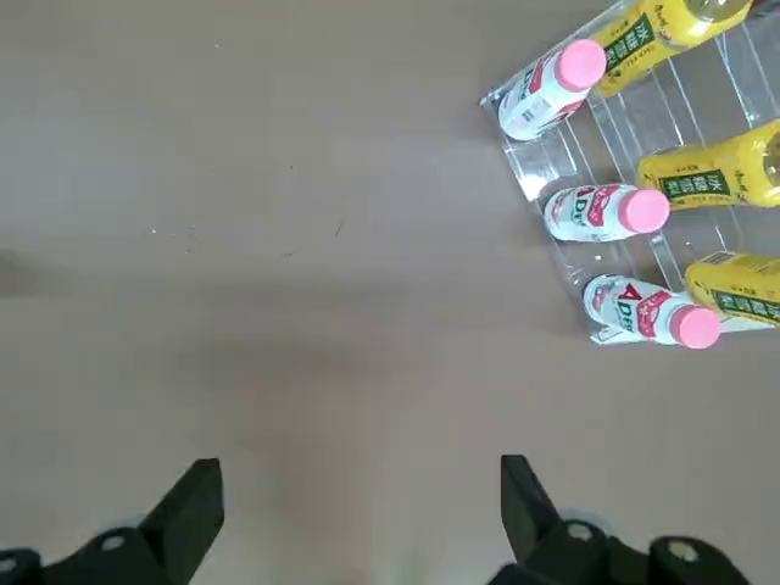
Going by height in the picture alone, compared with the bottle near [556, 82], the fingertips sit lower.
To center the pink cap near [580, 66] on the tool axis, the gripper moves 0.17m right and 0.22m up.
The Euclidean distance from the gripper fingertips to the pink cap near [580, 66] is 0.39m.
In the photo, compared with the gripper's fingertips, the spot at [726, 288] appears higher.
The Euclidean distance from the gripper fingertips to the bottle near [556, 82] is 0.39m.
